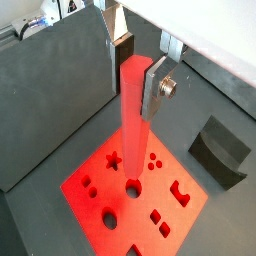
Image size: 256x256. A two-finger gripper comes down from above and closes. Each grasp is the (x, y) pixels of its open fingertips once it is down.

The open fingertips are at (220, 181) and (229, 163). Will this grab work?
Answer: Yes

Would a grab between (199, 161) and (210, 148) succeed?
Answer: Yes

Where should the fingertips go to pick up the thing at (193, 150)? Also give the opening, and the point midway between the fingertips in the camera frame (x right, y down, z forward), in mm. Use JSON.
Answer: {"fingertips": [[216, 181], [221, 157]], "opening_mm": 57, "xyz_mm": [231, 74, 381]}

